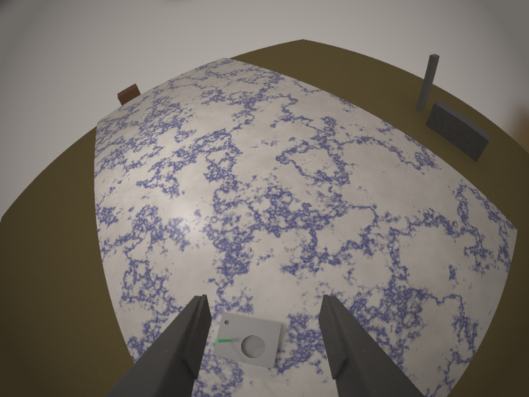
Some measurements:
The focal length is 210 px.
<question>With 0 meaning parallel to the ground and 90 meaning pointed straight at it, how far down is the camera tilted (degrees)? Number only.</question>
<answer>53</answer>
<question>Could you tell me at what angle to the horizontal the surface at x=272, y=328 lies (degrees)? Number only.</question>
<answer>0</answer>
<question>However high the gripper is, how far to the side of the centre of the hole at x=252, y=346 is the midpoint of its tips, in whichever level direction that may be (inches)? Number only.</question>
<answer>2.4</answer>
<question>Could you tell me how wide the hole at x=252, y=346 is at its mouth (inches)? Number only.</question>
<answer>1.6</answer>
